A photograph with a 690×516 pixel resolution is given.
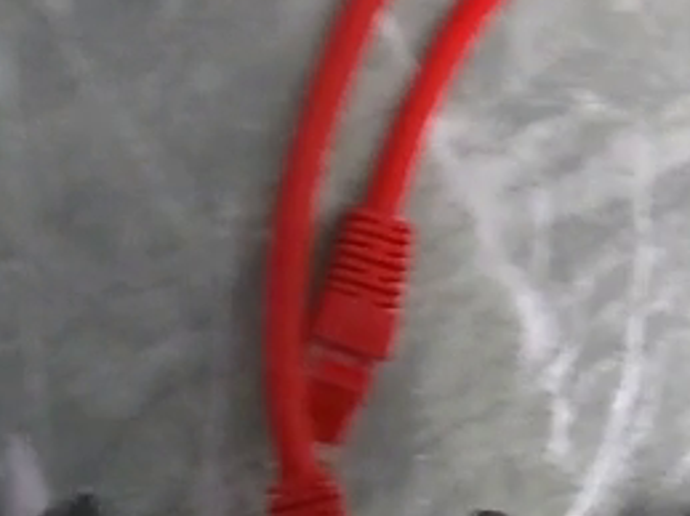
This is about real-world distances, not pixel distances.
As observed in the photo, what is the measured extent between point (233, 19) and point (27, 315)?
5.2cm

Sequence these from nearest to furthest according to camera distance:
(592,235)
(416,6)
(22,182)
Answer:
(22,182), (416,6), (592,235)

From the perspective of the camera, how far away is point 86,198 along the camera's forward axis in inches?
5.87

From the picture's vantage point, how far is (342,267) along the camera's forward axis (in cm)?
16.2

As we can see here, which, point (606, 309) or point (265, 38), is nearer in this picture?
point (265, 38)

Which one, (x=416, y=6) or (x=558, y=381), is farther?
(x=558, y=381)

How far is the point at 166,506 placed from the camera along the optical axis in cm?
15.9

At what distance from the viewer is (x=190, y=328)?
15.8 centimetres

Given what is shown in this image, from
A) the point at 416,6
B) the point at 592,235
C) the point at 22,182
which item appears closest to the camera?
the point at 22,182

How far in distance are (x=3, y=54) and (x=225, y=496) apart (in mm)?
73

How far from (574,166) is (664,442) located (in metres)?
0.061

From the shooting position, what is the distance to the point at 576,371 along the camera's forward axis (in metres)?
0.196

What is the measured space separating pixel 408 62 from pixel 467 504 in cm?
7.8

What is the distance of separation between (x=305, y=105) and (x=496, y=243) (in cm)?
4.4

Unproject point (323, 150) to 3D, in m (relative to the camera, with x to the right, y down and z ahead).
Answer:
(-0.003, -0.016, 0.162)

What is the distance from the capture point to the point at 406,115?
170 mm

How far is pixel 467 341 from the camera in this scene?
18.3 cm

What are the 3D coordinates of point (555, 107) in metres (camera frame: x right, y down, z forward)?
(0.036, -0.025, 0.187)

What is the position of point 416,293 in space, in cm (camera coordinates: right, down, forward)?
(1.2, 0.6, 17.7)

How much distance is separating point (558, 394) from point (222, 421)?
0.067 meters

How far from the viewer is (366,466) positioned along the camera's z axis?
0.576 feet

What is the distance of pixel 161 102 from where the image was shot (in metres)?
0.153

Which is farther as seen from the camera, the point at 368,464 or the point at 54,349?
the point at 368,464
